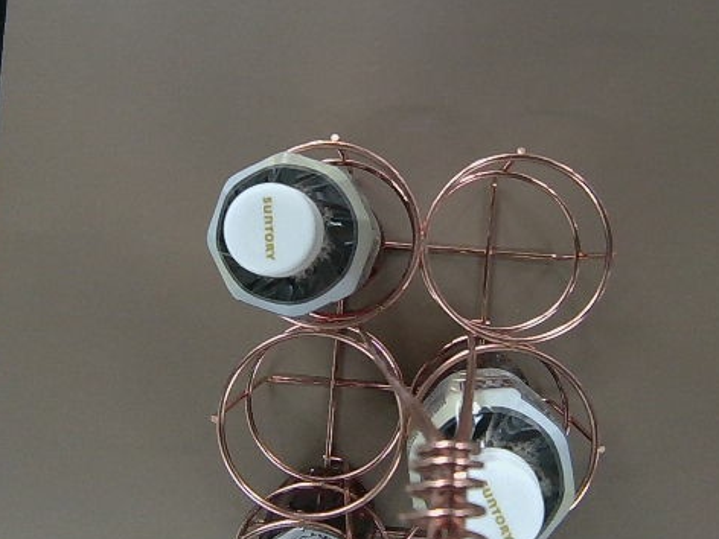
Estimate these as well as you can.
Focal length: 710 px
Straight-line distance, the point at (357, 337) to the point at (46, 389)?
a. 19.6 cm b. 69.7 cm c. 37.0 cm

a

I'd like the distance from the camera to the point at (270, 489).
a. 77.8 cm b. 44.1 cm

b

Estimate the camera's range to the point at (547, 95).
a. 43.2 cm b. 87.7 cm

a

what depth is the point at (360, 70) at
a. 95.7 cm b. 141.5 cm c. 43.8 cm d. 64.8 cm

c

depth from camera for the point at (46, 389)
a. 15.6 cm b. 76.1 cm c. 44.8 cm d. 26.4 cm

c

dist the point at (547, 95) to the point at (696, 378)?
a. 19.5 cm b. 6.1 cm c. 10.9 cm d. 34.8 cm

a

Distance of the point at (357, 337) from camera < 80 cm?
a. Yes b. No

a

